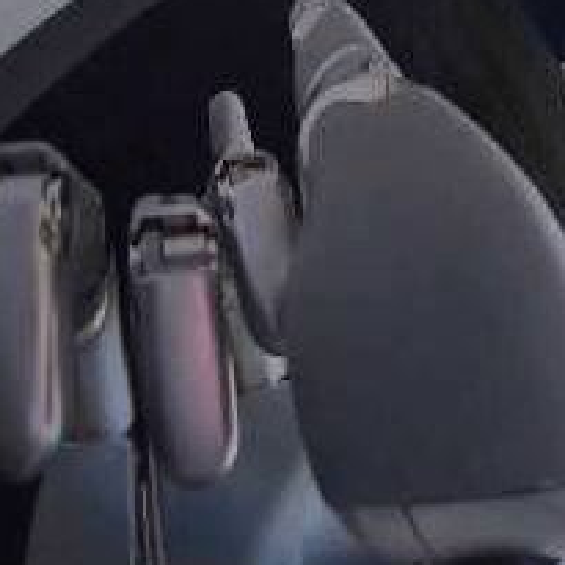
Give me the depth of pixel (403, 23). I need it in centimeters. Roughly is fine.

108 cm

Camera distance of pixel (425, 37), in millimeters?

1125 mm

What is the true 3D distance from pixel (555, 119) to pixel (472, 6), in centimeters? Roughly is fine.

77 cm

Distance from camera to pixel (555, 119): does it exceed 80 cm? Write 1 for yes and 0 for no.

1

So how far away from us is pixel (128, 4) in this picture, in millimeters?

265 mm

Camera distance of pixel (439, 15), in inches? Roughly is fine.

47 in

